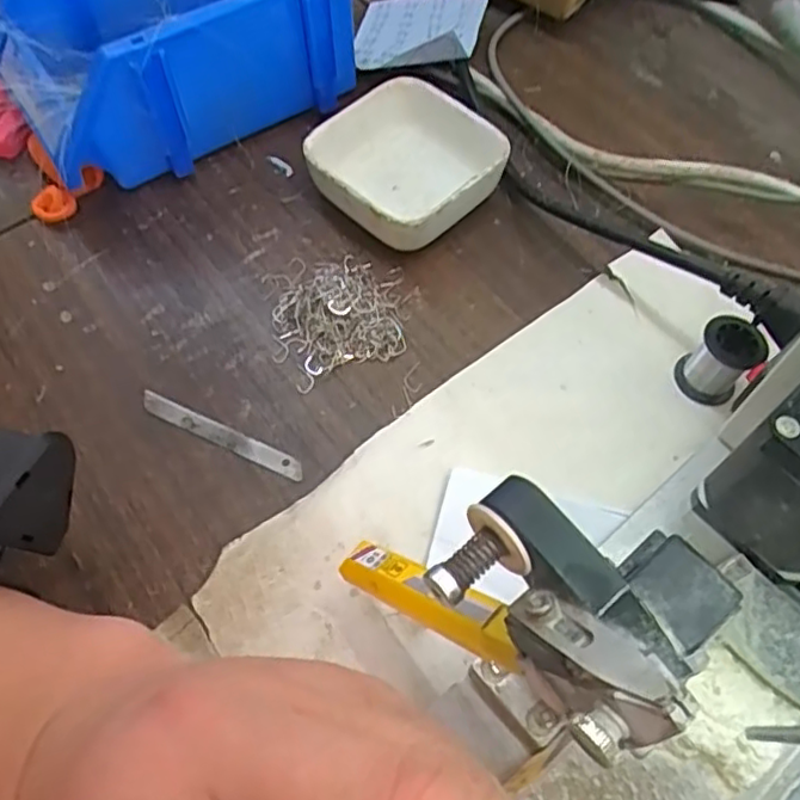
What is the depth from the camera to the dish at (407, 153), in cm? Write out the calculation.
Edge pixels: (349, 104), (463, 218)
Real span across the view ≈ 8.3 cm
Apparent span = √((463 - 349)² + (218 - 104)²) = 161 px
Focal length ≈ 730 px
Depth = focal length × real span / apparent span = 730 × 8.3 / 161 = 37.6 cm
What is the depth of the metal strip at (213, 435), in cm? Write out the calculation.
Edge pixels: (143, 398), (302, 474)
Real span across the view ≈ 7.7 cm
Apparent span = √((302 - 143)² + (474 - 398)²) = 176 px
Depth = focal length × real span / apparent span = 730 × 7.7 / 176 = 31.9 cm
